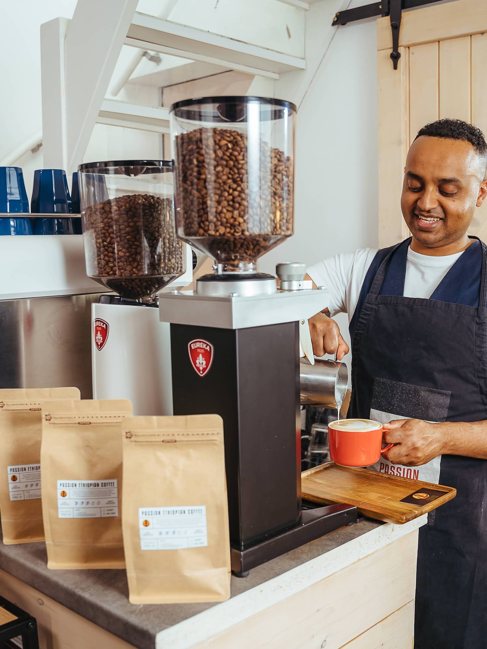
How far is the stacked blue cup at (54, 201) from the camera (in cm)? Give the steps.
Edge pixels: (49, 168), (52, 234)
True span ≈ 13.4 cm
Apparent span = √((52 − 49)² + (234 − 168)²) = 66 px
Focal length ≈ 680 px
Depth = focal length × true span / apparent span = 680 × 13.4 / 66 = 138.1 cm
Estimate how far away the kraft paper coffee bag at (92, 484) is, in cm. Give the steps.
Edge pixels: (87, 399), (83, 569)
True span ≈ 22.4 cm
Apparent span = √((87 − 83)² + (569 − 399)²) = 170 px
Depth = focal length × true span / apparent span = 680 × 22.4 / 170 = 89.6 cm
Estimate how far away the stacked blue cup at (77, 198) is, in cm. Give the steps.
Edge pixels: (73, 172), (78, 234)
True span ≈ 13.0 cm
Apparent span = √((78 − 73)² + (234 − 172)²) = 62 px
Depth = focal length × true span / apparent span = 680 × 13.0 / 62 = 142.6 cm
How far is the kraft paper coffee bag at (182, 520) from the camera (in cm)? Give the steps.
Edge pixels: (170, 416), (175, 603)
True span ≈ 22.1 cm
Apparent span = √((175 − 170)² + (603 − 416)²) = 187 px
Depth = focal length × true span / apparent span = 680 × 22.1 / 187 = 80.4 cm
